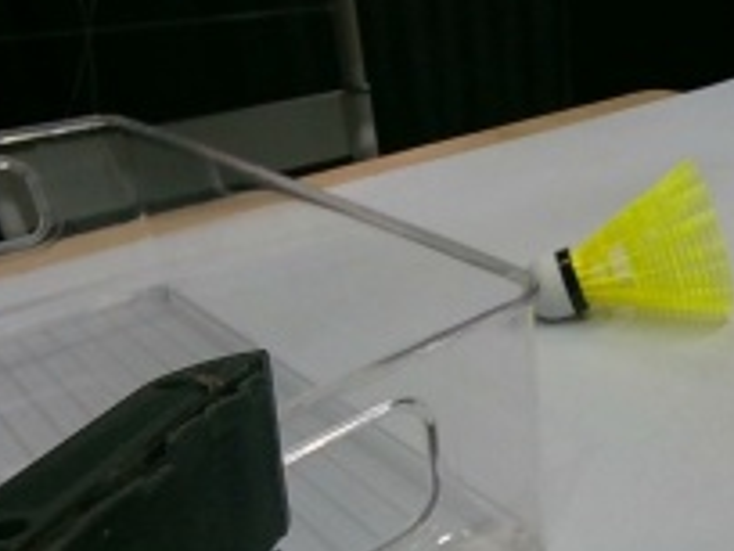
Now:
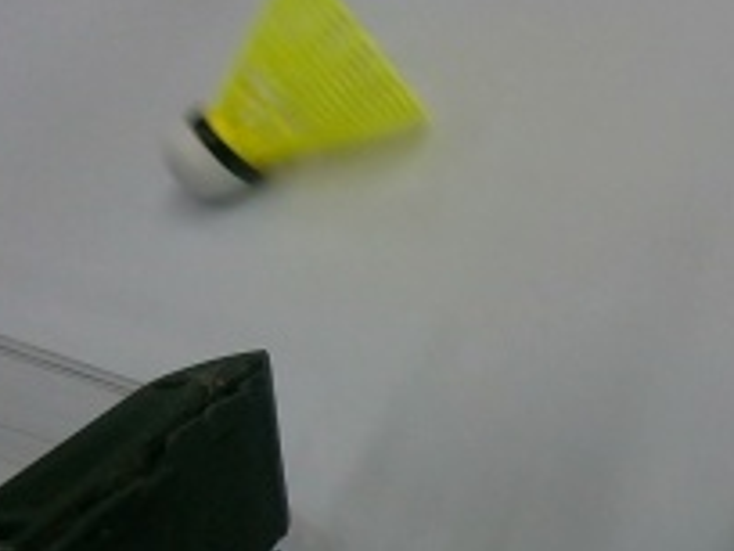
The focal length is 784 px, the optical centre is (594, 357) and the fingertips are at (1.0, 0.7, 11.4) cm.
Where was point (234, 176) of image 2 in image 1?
[571, 305]
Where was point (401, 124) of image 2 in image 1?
[711, 309]
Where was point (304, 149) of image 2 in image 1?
[628, 302]
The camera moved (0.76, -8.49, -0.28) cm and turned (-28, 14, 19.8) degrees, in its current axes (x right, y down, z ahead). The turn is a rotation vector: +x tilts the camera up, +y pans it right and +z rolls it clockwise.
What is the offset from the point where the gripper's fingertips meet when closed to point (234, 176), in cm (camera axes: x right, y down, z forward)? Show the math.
Match in image 1: (571, 305)
Lens distortion: small
Corrected for the turn = (571, 305) rotated by (28, -14, -19.8) degrees = (255, -82)
Shift in y = -82 - 176 = -258 px
Pixels from centre = -82 - 357 = -439 px
Depth = (focal length * move down - pixels from centre * move ahead) / shift = (784 * (-8.49) - (-439) * (-0.28)) / (-258) = (-6656.16 - 122.92) / (-258) = -6779.08 / (-258) = 26.3 cm
Right of the camera = (x - centre x) * depth / focal length = (234 - 594) * 26.3 / 784 = -12.1 cm
Down from the camera = (y - centre y) * depth / focal length = (176 - 357) * 26.3 / 784 = -6.1 cm
Offset = (right, down, depth) - fingertips = (-12.1, -6.1, 26.3) - (1.0, 0.7, 11.4) = (-13.1, -6.8, 14.9) cm
Would closing now pinch that exact spot? no
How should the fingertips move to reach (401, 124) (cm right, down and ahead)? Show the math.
Match in image 1: (711, 309)
Lens distortion: small
Corrected for the turn = (711, 309) rotated by (28, -14, -19.8) degrees = (419, -126)
Shift in y = -126 - 124 = -250 px
Pixels from centre = -126 - 357 = -483 px
Depth = (focal length * move down - pixels from centre * move ahead) / shift = (784 * (-8.49) - (-483) * (-0.28)) / (-250) = (-6656.16 - 135.24) / (-250) = -6791.4 / (-250) = 27.2 cm
Right of the camera = (x - centre x) * depth / focal length = (401 - 594) * 27.2 / 784 = -6.7 cm
Down from the camera = (y - centre y) * depth / focal length = (124 - 357) * 27.2 / 784 = -8.1 cm
Offset = (right, down, depth) - fingertips = (-6.7, -8.1, 27.2) - (1.0, 0.7, 11.4) = (-7.7, -8.8, 15.8) cm
Would closing now pinch that exact spot? no
